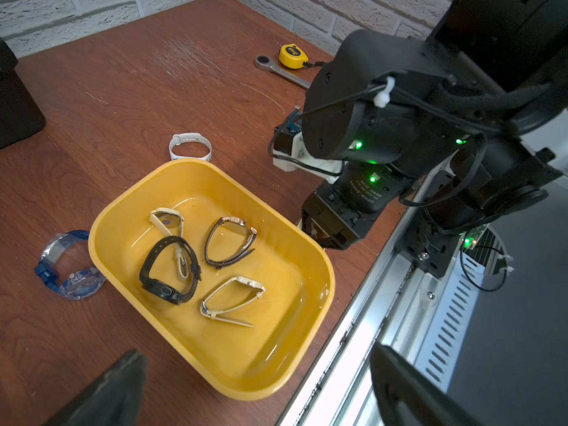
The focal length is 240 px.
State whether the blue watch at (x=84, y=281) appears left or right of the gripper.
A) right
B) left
B)

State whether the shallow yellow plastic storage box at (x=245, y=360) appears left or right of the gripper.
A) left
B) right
A)

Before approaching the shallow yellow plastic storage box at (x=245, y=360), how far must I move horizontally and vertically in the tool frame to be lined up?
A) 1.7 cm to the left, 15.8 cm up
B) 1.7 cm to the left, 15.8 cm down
B)

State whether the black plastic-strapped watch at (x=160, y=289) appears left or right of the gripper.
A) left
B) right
A)

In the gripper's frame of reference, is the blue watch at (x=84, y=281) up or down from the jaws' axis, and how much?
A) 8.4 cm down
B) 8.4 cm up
A)

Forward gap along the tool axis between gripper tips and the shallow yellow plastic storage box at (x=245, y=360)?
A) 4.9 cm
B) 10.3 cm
B)

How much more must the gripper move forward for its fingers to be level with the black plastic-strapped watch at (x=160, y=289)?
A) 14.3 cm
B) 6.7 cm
A)

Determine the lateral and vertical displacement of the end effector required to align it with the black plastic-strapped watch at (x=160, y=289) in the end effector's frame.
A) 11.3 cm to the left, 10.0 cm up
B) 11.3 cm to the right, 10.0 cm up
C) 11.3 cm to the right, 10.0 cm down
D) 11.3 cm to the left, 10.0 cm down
D)

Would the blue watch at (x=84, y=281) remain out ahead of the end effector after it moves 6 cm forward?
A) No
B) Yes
B)

